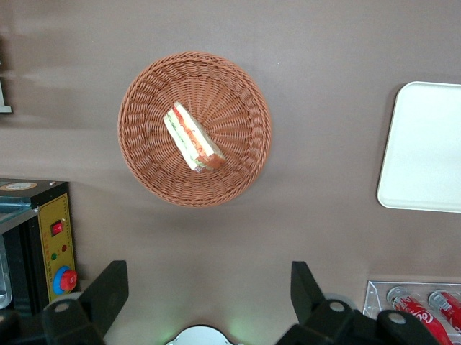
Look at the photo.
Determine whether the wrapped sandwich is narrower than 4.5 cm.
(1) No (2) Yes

1

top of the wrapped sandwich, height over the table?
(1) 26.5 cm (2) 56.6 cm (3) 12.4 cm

3

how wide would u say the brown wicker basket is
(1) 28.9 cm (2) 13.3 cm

1

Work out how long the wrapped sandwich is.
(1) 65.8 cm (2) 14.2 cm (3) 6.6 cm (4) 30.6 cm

2

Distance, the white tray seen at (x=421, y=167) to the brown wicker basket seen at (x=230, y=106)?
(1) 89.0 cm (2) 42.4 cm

2

